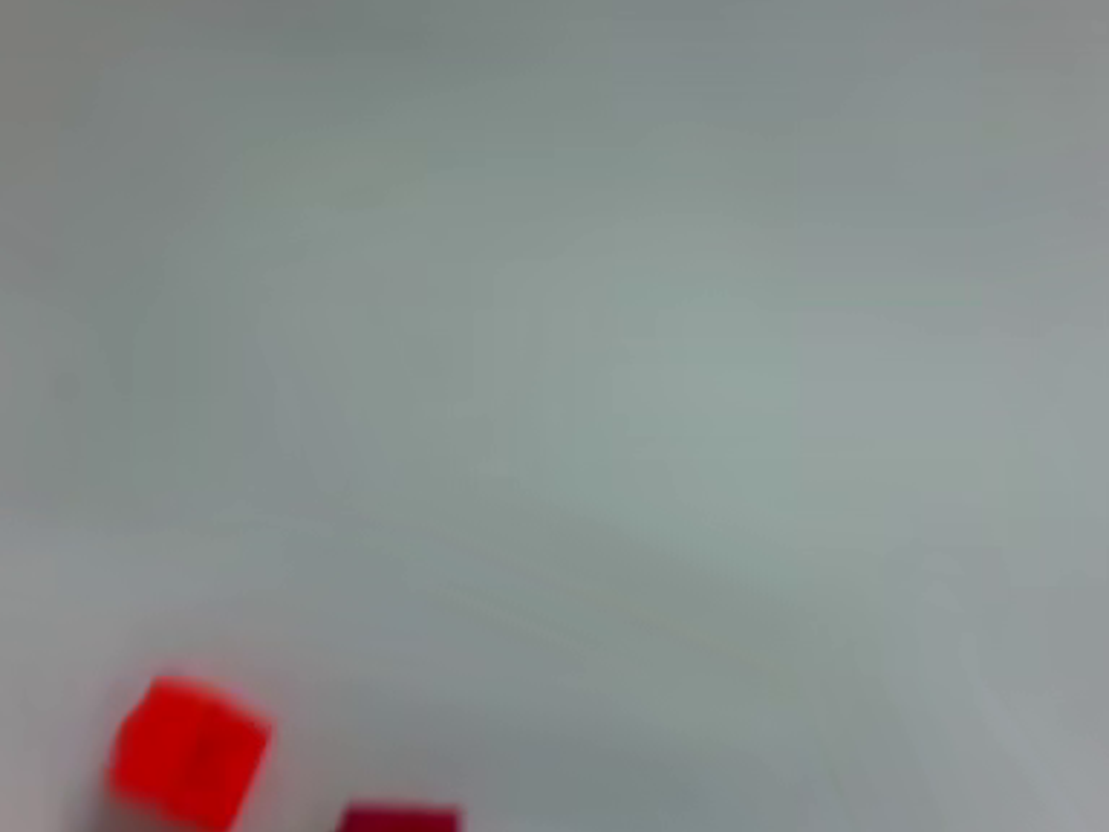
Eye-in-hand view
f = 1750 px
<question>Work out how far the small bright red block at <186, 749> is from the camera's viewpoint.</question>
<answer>21.5 centimeters</answer>
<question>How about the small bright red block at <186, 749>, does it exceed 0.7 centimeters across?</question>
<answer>yes</answer>
